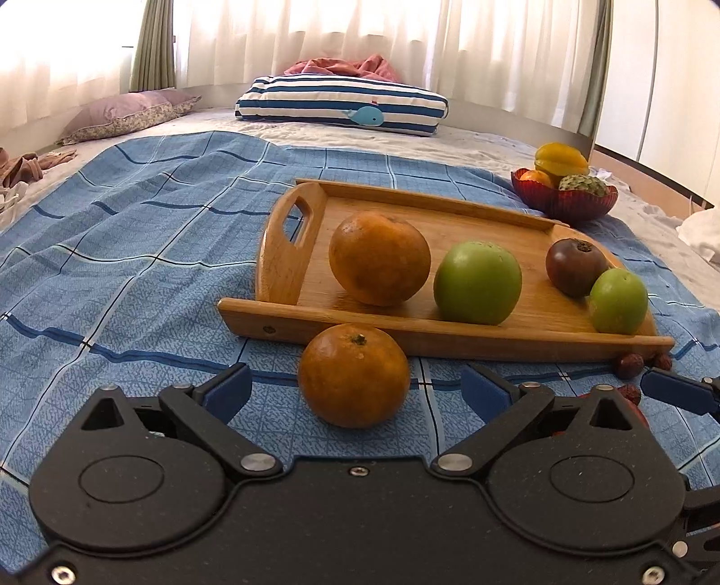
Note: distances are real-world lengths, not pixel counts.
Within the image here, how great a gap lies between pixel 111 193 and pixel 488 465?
1.592ft

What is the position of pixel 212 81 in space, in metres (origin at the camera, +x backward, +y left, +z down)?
(-1.347, 0.741, -1.017)

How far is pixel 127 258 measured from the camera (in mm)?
244

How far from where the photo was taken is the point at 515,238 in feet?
1.222

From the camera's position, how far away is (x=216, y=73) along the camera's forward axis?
132.5 cm

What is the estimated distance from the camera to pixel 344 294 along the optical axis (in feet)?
0.786

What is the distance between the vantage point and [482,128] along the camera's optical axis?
1.497m

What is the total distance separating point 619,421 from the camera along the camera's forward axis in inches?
2.61

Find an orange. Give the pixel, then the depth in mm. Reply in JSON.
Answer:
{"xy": [353, 375], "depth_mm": 141}

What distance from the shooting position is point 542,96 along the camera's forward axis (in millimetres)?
1364

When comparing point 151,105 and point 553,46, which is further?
point 553,46

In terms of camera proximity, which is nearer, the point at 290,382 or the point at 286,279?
the point at 290,382

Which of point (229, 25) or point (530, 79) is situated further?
point (530, 79)

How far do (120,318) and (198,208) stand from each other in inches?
7.12

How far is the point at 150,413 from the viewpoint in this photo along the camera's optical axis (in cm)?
7.9

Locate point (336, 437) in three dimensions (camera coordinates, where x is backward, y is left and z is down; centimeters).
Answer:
(-14.9, 1.1, 7.4)

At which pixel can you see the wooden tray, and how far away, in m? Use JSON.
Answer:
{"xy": [450, 335], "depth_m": 0.192}

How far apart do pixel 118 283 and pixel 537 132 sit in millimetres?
1875

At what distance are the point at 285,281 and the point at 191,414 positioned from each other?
0.154 m
